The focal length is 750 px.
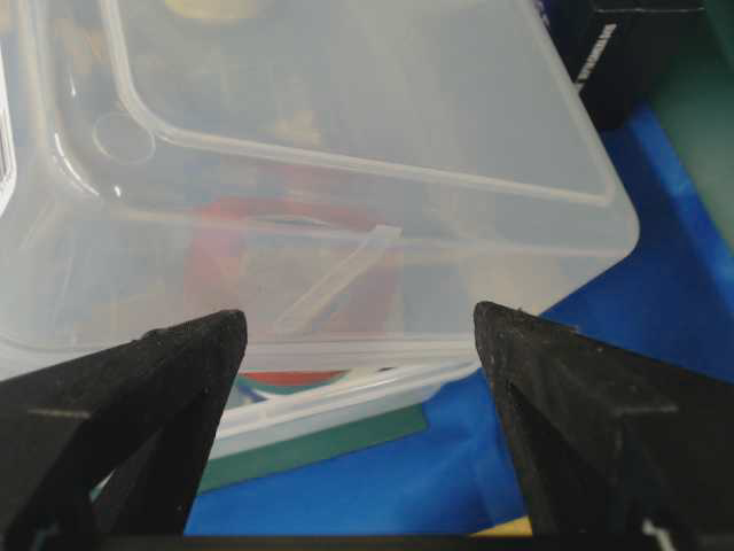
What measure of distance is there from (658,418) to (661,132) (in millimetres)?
370

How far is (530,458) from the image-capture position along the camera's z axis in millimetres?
124

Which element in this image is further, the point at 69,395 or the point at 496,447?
the point at 496,447

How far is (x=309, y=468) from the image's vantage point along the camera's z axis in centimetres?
32.0

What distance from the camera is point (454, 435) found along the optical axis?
33.3 cm

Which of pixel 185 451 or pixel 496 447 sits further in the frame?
pixel 496 447

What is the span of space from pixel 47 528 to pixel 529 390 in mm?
68

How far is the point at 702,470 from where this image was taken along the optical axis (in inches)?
3.07

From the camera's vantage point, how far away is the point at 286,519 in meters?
0.309

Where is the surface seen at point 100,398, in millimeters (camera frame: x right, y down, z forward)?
(-33, 14, 93)

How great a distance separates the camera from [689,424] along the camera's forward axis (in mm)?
83

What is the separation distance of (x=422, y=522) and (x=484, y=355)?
195mm

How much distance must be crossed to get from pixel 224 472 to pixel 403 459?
0.077m

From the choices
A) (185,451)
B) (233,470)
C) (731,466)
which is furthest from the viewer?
(233,470)

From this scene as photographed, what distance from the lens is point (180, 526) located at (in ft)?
0.391

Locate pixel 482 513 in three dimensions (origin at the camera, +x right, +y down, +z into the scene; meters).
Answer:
(0.051, 0.097, 0.317)

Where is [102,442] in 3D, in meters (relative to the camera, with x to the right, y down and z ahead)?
(-0.031, 0.019, 0.089)

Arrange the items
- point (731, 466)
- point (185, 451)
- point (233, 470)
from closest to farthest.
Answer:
point (731, 466) < point (185, 451) < point (233, 470)

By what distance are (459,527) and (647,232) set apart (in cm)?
18.1

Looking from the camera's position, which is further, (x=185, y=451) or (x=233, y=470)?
(x=233, y=470)

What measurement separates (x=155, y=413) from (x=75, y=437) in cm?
2.3

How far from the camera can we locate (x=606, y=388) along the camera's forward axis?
95 millimetres

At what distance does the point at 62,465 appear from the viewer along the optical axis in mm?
80
